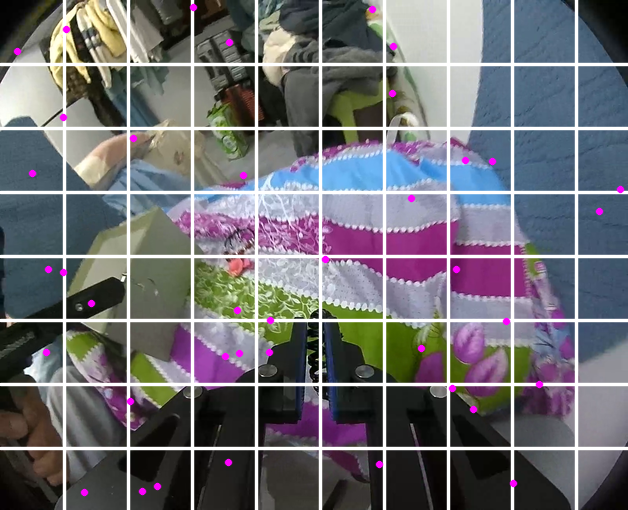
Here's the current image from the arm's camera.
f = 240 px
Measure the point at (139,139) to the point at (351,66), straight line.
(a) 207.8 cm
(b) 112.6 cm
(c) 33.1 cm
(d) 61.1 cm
(d) 61.1 cm
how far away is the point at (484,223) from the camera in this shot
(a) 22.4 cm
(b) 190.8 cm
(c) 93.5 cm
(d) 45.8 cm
(a) 22.4 cm
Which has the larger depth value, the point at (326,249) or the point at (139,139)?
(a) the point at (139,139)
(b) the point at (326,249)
(a) the point at (139,139)
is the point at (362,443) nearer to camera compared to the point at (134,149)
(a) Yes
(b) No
(a) Yes
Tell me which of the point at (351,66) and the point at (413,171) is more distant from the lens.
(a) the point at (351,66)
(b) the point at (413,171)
(a) the point at (351,66)
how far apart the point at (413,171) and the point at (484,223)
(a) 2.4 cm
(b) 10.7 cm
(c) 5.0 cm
(b) 10.7 cm
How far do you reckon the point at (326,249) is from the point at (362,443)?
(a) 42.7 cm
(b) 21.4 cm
(b) 21.4 cm
